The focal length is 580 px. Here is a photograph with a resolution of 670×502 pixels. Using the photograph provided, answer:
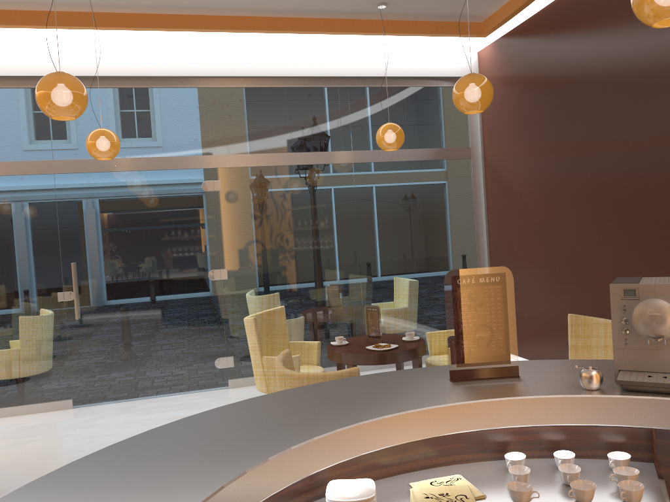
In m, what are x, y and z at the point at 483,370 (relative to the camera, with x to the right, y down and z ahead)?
(0.55, 0.45, 2.16)

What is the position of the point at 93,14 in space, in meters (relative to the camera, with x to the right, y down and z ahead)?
(-2.36, -2.32, 5.69)

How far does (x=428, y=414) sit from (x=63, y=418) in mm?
5152

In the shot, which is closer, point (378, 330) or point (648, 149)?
point (648, 149)

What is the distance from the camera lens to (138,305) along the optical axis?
6.33m

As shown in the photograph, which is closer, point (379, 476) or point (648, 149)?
point (379, 476)

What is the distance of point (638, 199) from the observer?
184 inches

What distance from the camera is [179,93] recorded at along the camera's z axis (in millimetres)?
6404

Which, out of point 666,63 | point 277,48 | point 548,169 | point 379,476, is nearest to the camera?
point 379,476

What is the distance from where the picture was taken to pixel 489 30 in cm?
657

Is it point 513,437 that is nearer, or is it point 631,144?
point 513,437

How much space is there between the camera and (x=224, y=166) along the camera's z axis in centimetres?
653

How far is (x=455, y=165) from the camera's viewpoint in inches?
285

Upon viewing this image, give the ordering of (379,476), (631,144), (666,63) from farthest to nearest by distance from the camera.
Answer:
(631,144)
(666,63)
(379,476)

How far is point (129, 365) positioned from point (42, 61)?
331cm

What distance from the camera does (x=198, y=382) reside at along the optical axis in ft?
21.3

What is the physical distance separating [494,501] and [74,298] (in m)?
5.40

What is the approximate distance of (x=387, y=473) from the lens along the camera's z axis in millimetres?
2009

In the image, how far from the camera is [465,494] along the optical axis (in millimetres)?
1818

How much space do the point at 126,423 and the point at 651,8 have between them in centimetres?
527

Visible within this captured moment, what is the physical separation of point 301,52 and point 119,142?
95.7 inches

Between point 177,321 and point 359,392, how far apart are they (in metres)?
4.73

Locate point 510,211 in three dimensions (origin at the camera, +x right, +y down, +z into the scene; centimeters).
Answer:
(203, -46, 672)
